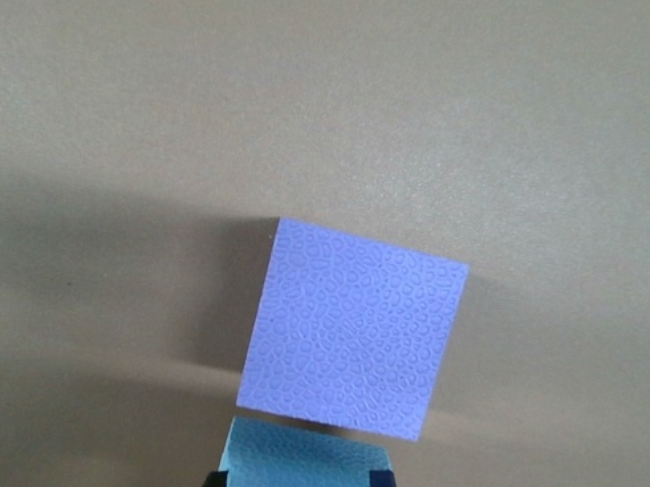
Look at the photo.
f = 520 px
(1) The purple block: how wide? In m, please.
Solution: A gripper closing on the purple block needs an opening of about 0.057m.
(2) Work out how far the purple block is from the camera's viewpoint. In m, please.
Solution: Judging by eye, the purple block is 0.151m from the camera.
